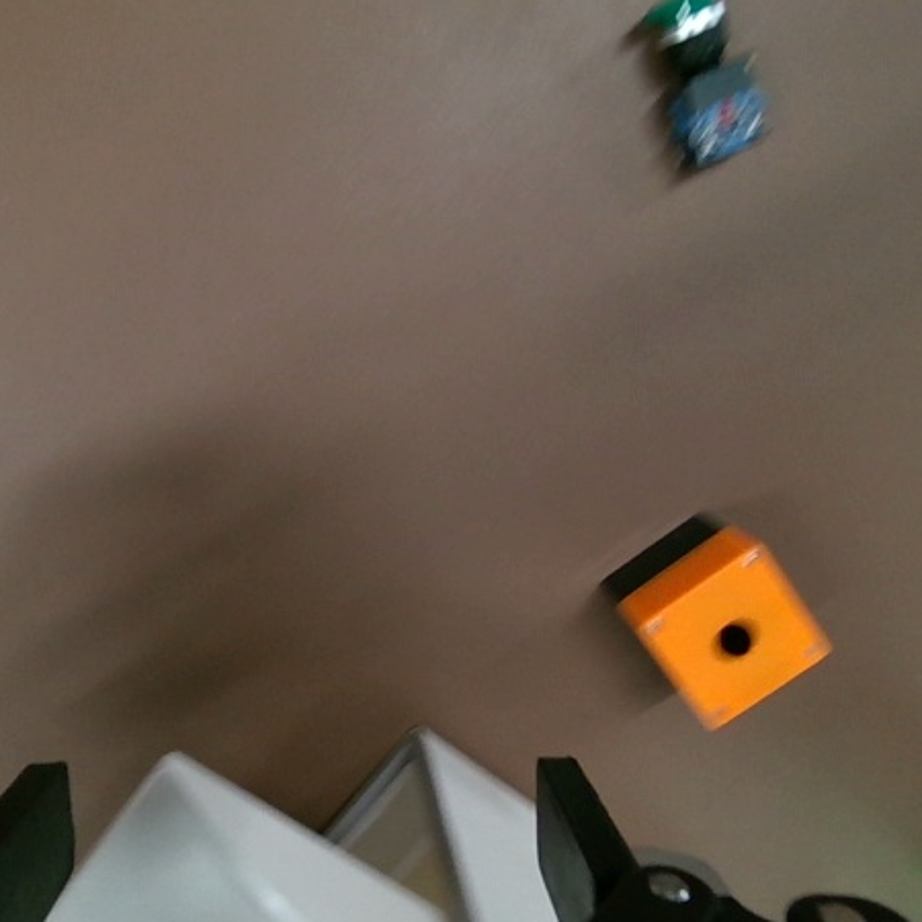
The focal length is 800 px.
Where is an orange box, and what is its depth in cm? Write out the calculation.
Position in the image: (722, 623)
Edge pixels: (679, 559), (772, 692)
Size in pixels = sqrt((772 - 679)^2 + (692 - 559)^2) = 162 px
Physical size: about 8.5 cm
Distance from the camera = focal length * physical size / size in pixels = 800 * 8.5 / 162 = 42.0 cm
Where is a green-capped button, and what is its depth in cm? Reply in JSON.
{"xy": [693, 23], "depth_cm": 37.0}
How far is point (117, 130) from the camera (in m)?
0.40
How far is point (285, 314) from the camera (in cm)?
42.4
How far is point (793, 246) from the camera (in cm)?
42.3
